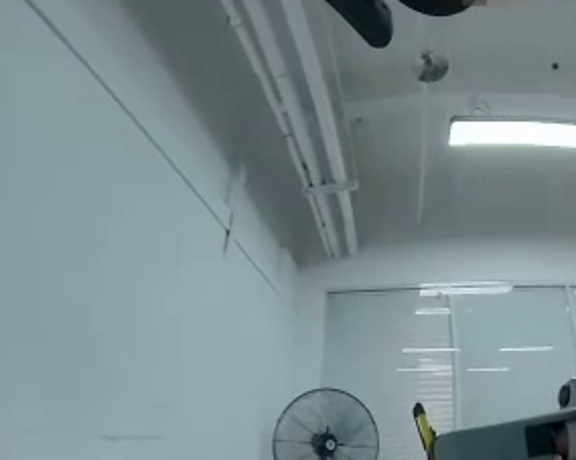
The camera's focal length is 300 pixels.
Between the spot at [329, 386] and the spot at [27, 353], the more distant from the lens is the spot at [329, 386].
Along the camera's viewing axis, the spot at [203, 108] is 1.7 meters out.
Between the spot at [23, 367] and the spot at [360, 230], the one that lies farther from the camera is the spot at [360, 230].
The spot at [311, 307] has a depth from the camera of 2.7 meters.
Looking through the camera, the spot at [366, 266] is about 2.9 meters away.
